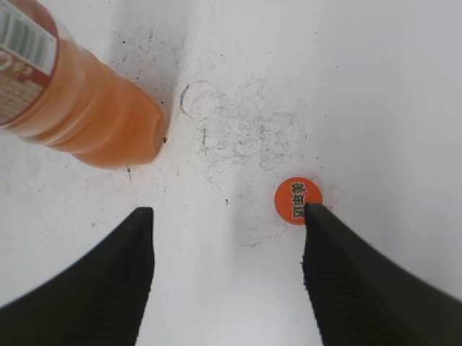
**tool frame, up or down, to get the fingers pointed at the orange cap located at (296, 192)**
down

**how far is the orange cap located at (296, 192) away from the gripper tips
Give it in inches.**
4.0 in

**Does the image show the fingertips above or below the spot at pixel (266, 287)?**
above

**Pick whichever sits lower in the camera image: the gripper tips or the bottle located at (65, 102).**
the gripper tips

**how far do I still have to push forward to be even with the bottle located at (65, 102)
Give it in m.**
0.052 m

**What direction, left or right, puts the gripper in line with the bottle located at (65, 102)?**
left

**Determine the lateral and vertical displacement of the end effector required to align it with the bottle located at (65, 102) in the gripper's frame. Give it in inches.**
2.7 in to the left and 1.3 in up

